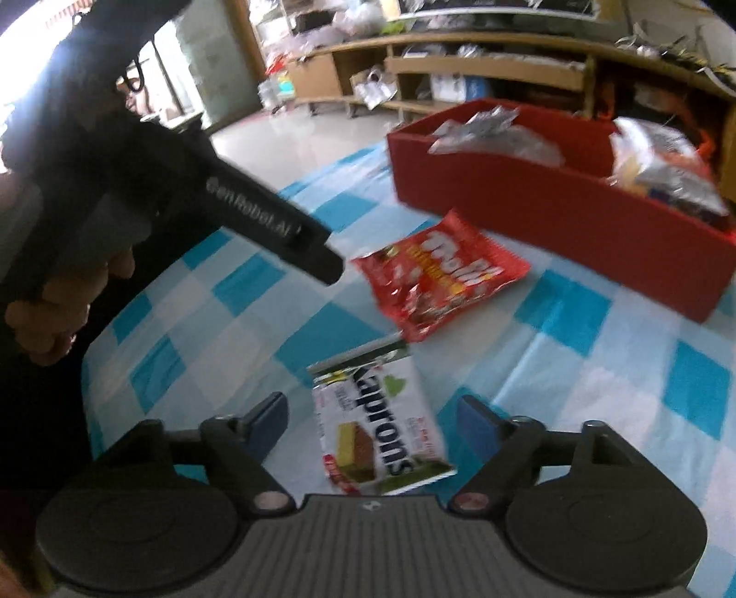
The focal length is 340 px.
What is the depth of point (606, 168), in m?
0.28
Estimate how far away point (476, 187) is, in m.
0.23
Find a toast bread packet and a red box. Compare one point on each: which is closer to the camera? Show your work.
Toast bread packet: at (382, 439), depth ≈ 12.7 cm
Red box: at (637, 241), depth ≈ 16.9 cm
Comparison: 12.7 < 16.9
Closer: toast bread packet
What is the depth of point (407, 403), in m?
0.14
